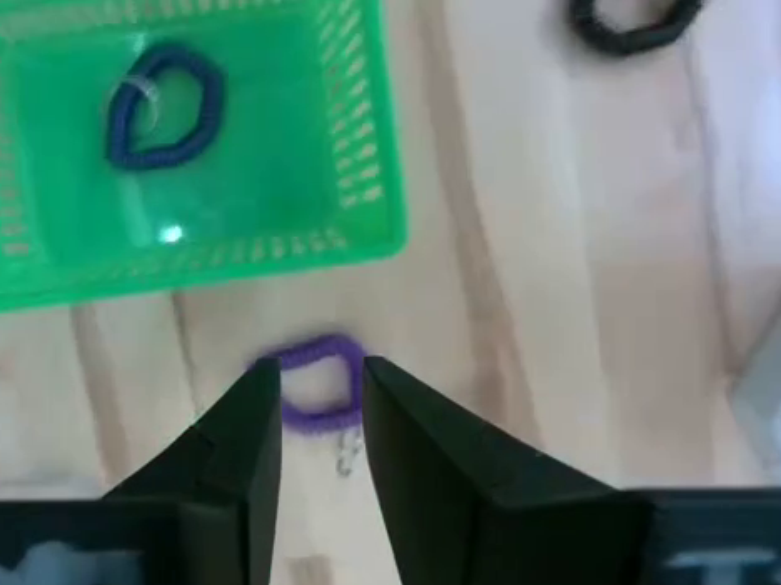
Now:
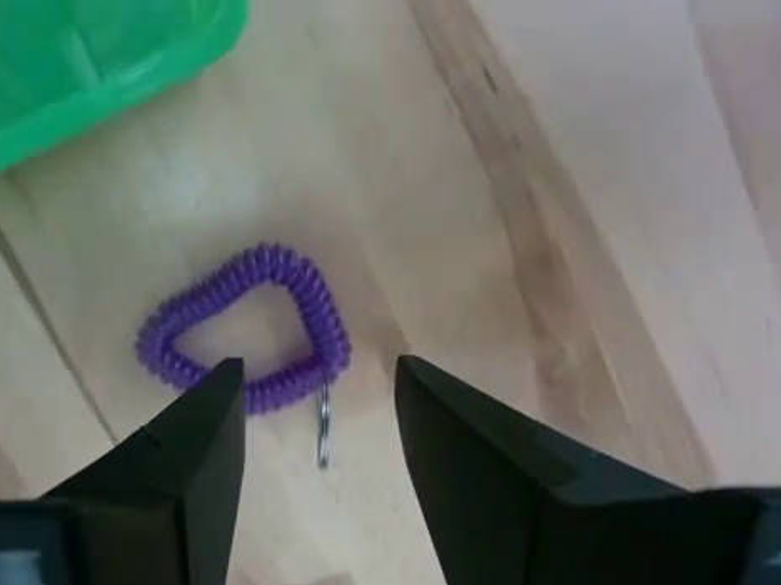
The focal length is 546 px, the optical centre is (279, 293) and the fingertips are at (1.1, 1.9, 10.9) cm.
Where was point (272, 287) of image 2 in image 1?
[336, 360]
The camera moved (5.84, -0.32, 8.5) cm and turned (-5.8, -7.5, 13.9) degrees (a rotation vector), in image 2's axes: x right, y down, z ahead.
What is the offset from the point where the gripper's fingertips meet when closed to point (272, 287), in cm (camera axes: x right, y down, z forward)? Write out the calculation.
In image 1: (336, 360)
Lens distortion: small
Without the rotation = (336, 360) rotated by (5.8, 7.5, -13.9) degrees = (417, 281)
Disparity in x = 417 - 272 = 145 px
Pixels from centre = 417 - 279 = 138 px
Depth = (focal length * move right - pixels from centre * move ahead) / disparity = (546 * 5.84 - 138 * 8.5) / 145 = (3188.64 - 1173) / 145 = 2015.64 / 145 = 13.9 cm
Right of the camera = (x - centre x) * depth / focal length = (272 - 279) * 13.9 / 546 = -0.2 cm
Down from the camera = (y - centre y) * depth / focal length = (287 - 293) * 13.9 / 546 = -0.2 cm
Offset = (right, down, depth) - fingertips = (-0.2, -0.2, 13.9) - (1.1, 1.9, 10.9) = (-1.3, -2.1, 3.0) cm
Between the fingers? no
